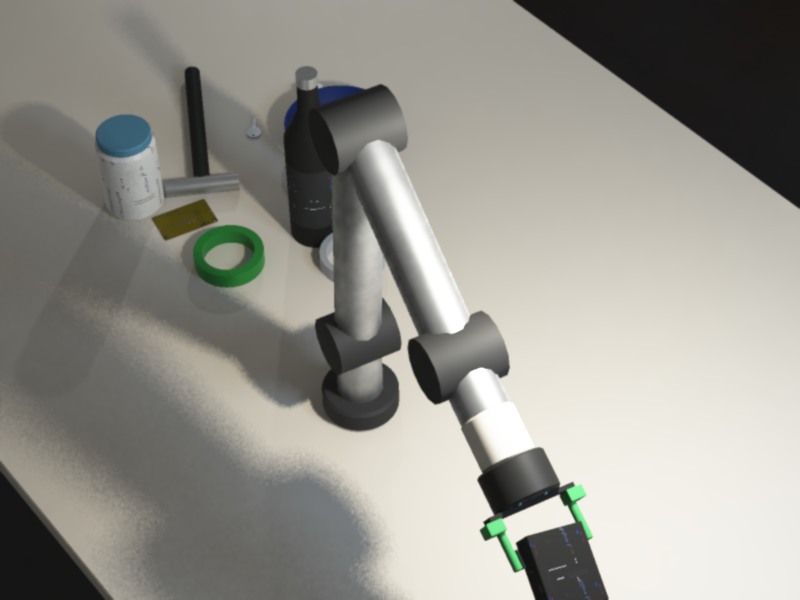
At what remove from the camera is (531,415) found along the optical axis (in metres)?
2.308

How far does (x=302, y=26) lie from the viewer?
285.7 cm

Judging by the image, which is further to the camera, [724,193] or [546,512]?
[724,193]

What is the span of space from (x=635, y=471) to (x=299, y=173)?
2.044 ft

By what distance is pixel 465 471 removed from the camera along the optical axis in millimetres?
2247

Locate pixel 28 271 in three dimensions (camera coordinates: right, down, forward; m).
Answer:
(-0.538, -0.041, 2.493)

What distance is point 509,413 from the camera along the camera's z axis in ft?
6.107

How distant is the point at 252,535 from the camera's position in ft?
7.164

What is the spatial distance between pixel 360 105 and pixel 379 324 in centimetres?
37.8

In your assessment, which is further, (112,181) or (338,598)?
(112,181)

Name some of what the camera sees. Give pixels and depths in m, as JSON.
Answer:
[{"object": "card", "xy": [184, 219], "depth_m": 2.559}]

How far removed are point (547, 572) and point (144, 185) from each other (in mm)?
981

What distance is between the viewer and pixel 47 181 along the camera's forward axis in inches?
103.02

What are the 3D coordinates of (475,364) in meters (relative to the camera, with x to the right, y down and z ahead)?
(0.082, 0.070, 1.867)

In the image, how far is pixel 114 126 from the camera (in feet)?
8.162

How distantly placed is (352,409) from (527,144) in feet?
1.984

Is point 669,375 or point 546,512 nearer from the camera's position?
point 546,512

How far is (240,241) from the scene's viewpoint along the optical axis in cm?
252.1
